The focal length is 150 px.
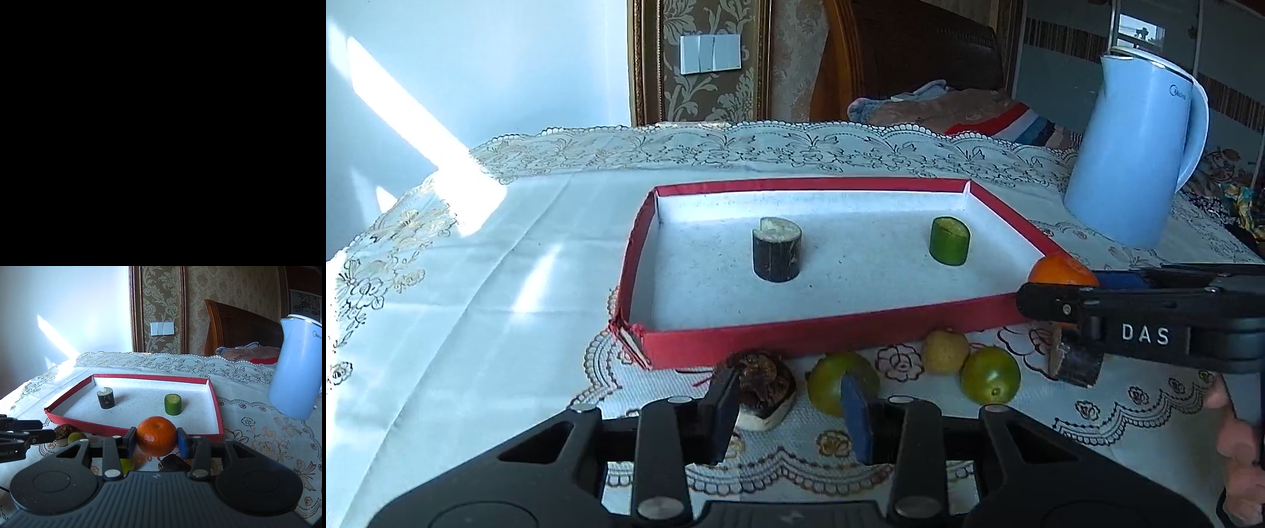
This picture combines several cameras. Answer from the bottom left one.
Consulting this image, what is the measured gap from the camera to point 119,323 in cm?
85.0

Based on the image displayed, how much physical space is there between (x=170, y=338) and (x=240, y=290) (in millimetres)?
1056

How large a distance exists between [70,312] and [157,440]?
97.0cm

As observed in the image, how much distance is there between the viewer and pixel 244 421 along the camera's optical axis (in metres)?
0.25

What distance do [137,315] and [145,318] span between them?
64mm

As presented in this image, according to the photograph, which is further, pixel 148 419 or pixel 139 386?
pixel 139 386

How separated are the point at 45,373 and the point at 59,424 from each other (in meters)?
0.47

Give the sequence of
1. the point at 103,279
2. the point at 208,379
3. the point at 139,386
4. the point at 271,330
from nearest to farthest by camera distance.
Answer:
the point at 208,379 < the point at 139,386 < the point at 103,279 < the point at 271,330

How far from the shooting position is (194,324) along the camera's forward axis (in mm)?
1085

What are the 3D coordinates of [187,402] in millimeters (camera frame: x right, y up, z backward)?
(67, -18, -313)

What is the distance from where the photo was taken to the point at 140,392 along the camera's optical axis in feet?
1.18

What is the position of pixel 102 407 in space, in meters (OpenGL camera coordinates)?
(-0.112, -0.029, -0.302)

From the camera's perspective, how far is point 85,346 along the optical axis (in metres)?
0.86

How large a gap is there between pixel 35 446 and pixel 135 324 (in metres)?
0.85

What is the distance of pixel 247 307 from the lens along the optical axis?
49.11 inches

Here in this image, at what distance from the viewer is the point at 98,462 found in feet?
0.61

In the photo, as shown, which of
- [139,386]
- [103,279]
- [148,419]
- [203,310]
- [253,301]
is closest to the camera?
[148,419]

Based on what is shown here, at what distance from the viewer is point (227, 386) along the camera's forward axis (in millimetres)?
371

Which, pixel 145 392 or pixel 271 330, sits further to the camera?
pixel 271 330

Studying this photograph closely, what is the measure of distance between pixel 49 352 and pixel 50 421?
0.77m

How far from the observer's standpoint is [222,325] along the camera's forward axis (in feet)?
3.46

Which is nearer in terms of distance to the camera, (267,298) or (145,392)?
(145,392)

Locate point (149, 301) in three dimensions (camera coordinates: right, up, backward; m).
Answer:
(-0.040, 0.590, -0.831)
